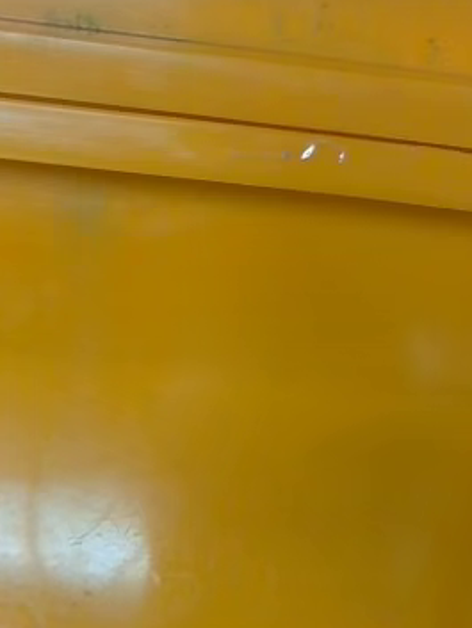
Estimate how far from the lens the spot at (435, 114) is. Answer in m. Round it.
Around 0.18 meters.

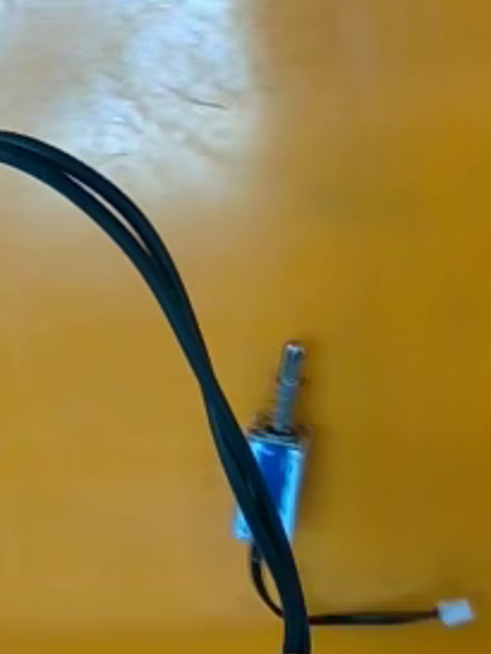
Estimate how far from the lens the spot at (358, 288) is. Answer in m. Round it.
Around 0.24 meters.

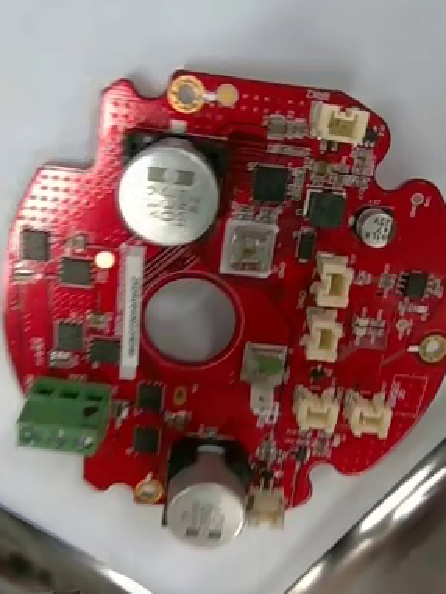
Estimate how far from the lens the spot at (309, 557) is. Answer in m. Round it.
Around 0.16 meters.

